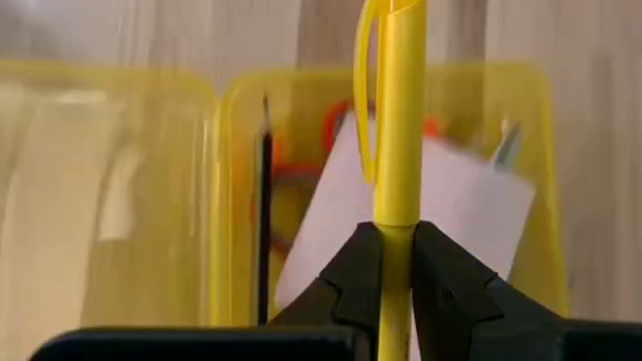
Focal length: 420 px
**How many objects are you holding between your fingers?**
One

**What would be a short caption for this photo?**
Gripper holding a yellow pen

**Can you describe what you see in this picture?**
Your black gripper fingers hold a yellow pen with a clip above a see-through yellow container on a wooden surface, with a black pencil-like item, a flat whitish item and some red-orange loops inside.

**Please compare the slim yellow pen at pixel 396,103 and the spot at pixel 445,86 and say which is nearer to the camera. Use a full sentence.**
Between the slim yellow pen at pixel 396,103 and the spot at pixel 445,86, the one closer to the camera is the slim yellow pen at pixel 396,103.

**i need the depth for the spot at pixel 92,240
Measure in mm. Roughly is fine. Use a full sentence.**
As far as I can tell, the spot at pixel 92,240 is 210 mm from the camera.

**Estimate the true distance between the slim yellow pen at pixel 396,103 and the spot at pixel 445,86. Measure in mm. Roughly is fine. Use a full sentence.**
The spot at pixel 445,86 lies at a distance from the slim yellow pen at pixel 396,103 of about 113 mm.

